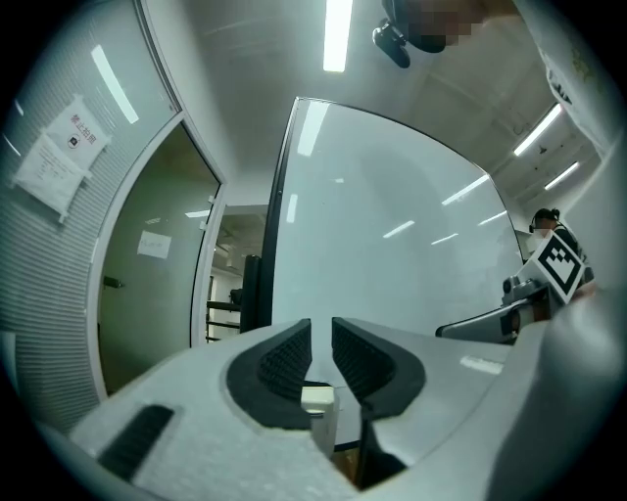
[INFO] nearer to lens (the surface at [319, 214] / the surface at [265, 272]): The surface at [265, 272]
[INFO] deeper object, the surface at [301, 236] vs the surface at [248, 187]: The surface at [248, 187]
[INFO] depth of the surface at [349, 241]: 23.2 cm
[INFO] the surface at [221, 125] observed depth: 119.8 cm
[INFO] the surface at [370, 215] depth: 25.5 cm
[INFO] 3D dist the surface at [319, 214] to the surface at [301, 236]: 5.0 cm
